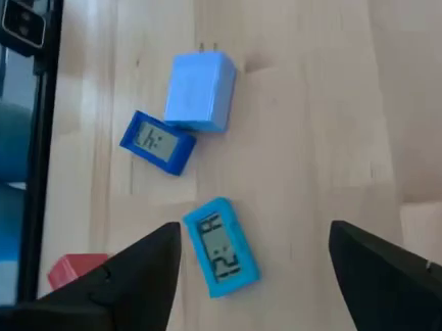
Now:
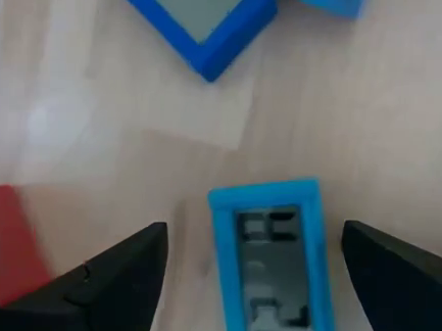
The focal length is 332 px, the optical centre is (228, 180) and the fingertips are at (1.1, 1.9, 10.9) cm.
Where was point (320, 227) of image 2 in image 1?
[230, 217]
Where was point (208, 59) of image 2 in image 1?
[172, 167]
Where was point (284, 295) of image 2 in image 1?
[224, 253]
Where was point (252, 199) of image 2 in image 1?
[200, 214]
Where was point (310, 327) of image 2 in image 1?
[238, 263]
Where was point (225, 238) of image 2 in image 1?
[194, 235]
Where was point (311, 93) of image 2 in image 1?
[219, 168]
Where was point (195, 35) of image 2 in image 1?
[164, 159]
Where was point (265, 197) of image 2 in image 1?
[205, 211]
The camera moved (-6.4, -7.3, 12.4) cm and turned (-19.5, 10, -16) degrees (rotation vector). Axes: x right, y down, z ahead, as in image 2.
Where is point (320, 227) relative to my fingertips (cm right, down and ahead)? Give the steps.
Same point in image 1: (230, 217)
Lens distortion: small
Corrected for the turn = (230, 217) rotated by (19.5, -10, 16) degrees = (177, 94)
Disparity in x = 177 - 320 = -143 px
Pixels from centre = 177 - 228 = -51 px
Depth = (focal length * move right - pixels from centre * move ahead) / disparity = (332 * (-6.4) - (-51) * 12.4) / (-143) = (-2124.8 - (-632.4)) / (-143) = -1492.4 / (-143) = 10.4 cm
Right of the camera = (x - centre x) * depth / focal length = (320 - 228) * 10.4 / 332 = 2.9 cm
Down from the camera = (y - centre y) * depth / focal length = (227 - 180) * 10.4 / 332 = 1.5 cm
From the fingertips = (right, down, depth) - fingertips = (2.9, 1.5, 10.4) - (1.1, 1.9, 10.9) = (1.8, -0.4, -0.5) cm
Between the fingers? yes
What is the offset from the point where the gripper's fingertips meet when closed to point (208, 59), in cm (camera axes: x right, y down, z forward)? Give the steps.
Same point in image 1: (172, 167)
Lens distortion: small
Corrected for the turn = (172, 167) rotated by (19.5, -10, 16) degrees = (126, 19)
Disparity in x = 126 - 208 = -82 px
Pixels from centre = 126 - 228 = -102 px
Depth = (focal length * move right - pixels from centre * move ahead) / disparity = (332 * (-6.4) - (-102) * 12.4) / (-82) = (-2124.8 - (-1264.8)) / (-82) = -860 / (-82) = 10.5 cm
Right of the camera = (x - centre x) * depth / focal length = (208 - 228) * 10.5 / 332 = -0.6 cm
Down from the camera = (y - centre y) * depth / focal length = (59 - 180) * 10.5 / 332 = -3.8 cm
From the fingertips = (right, down, depth) - fingertips = (-0.6, -3.8, 10.5) - (1.1, 1.9, 10.9) = (-1.7, -5.7, -0.4) cm
Between the fingers? no
